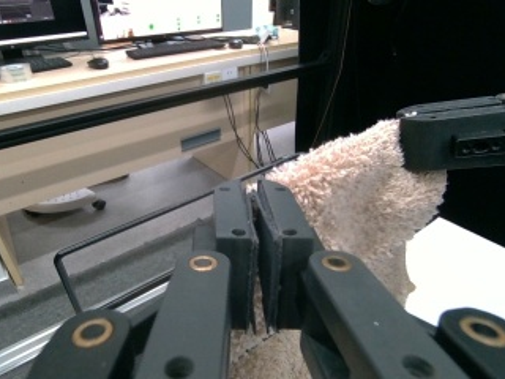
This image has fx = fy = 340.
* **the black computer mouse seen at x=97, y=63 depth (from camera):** 126.2 cm
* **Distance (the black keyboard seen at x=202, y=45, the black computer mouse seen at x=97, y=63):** 50.7 cm
